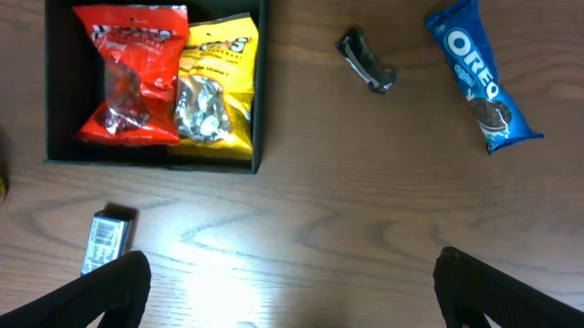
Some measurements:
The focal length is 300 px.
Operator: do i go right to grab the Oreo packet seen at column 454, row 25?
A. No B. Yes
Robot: B.
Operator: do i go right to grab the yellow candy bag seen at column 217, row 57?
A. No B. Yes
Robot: A.
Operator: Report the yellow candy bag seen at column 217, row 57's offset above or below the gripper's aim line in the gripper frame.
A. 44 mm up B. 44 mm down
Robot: A.
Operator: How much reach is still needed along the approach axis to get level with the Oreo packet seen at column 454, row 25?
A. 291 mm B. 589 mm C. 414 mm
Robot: A.
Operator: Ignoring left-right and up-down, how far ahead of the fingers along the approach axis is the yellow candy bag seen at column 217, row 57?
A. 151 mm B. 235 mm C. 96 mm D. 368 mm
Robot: B.
